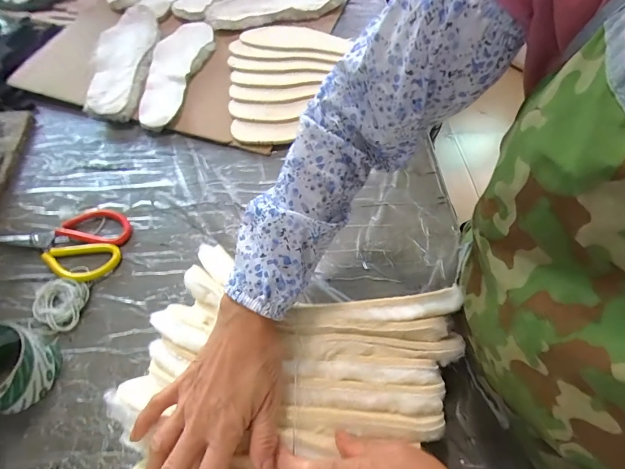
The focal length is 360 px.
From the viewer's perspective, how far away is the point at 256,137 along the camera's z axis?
58.9cm

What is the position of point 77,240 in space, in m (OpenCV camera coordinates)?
(-0.315, 0.009, 0.488)

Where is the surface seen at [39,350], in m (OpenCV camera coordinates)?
(-0.290, 0.123, 0.387)

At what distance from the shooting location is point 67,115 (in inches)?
23.93

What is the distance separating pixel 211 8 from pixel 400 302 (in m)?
0.68

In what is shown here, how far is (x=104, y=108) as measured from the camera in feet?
1.91

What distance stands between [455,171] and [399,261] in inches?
29.45

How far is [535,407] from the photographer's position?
0.24m

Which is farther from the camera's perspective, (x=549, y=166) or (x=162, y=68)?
(x=162, y=68)

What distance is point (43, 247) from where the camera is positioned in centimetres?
47.4

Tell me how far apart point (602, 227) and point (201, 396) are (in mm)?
275

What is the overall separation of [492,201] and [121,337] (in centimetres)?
41.1

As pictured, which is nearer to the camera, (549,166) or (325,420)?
(549,166)

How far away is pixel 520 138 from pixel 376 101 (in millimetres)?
107

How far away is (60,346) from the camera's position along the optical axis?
16.45 inches

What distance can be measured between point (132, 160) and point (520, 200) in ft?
1.78

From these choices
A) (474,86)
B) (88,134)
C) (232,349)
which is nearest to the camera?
(474,86)

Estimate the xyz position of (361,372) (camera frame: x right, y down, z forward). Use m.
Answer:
(0.045, 0.126, 0.331)

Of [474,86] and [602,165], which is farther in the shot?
[474,86]

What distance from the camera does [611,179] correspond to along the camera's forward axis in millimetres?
151

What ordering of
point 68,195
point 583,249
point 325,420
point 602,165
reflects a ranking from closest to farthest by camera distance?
point 602,165, point 583,249, point 325,420, point 68,195

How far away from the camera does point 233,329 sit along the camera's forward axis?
28.8 cm

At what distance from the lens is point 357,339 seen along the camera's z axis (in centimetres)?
34.1
